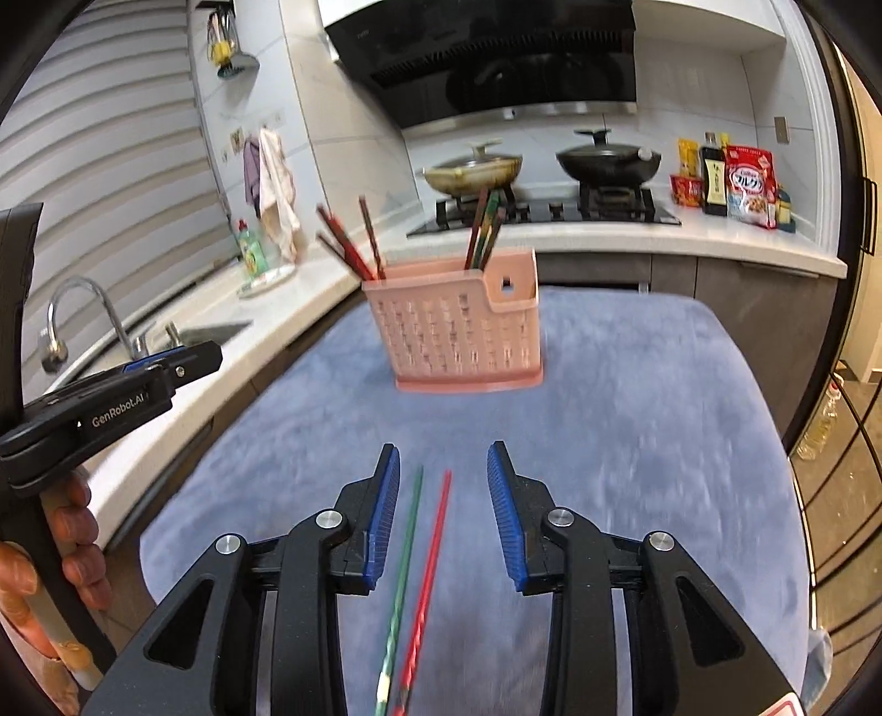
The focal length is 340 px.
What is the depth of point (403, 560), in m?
0.245
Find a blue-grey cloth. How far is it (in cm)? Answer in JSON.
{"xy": [647, 428], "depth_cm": 29.7}
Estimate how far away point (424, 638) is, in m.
0.189
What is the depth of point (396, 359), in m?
0.412
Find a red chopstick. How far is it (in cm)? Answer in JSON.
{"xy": [430, 573], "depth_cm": 23.3}
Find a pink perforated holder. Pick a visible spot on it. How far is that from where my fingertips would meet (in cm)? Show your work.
Where the fingertips would meet: at (445, 464), depth ≈ 12.9 cm
Pink perforated holder: at (455, 329), depth ≈ 36.2 cm
Forward = object depth − fingertip depth = 36.2 − 12.9 = 23.3 cm
Right of the fingertips ≈ 1.2 cm
Down from the fingertips ≈ -8.0 cm
Distance = √(forward² + right² + down²) = √(23.3² + 1.2² + (-8.0)²) = 24.7 cm
